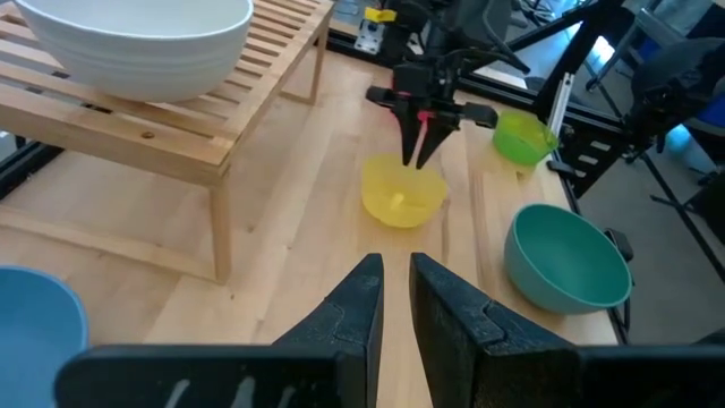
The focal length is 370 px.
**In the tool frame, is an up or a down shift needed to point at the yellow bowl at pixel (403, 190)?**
Down.

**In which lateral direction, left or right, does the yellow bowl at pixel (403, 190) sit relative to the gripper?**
Right.

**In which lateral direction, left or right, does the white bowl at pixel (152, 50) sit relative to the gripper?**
Left.

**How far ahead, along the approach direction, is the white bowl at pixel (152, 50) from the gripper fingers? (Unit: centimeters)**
Around 14.9 cm.

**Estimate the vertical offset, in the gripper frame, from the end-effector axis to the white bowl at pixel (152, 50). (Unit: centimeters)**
Up 7.0 cm.

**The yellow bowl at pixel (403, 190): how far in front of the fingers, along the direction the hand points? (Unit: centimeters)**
Around 41.6 cm.

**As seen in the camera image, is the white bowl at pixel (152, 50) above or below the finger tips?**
Above.

